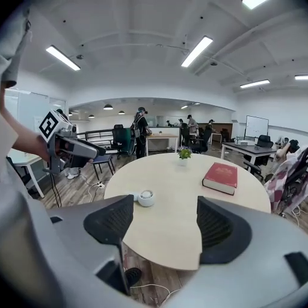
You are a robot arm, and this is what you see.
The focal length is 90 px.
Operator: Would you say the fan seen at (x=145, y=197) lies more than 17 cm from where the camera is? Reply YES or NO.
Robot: YES
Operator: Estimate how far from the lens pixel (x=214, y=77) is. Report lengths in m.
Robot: 2.921
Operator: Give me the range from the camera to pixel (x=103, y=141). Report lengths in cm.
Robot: 365.2
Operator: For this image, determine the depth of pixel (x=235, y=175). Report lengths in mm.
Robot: 404
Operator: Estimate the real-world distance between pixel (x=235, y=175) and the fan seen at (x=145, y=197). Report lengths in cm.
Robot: 51.9
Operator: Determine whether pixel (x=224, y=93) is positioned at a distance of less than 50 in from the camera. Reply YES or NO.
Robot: NO
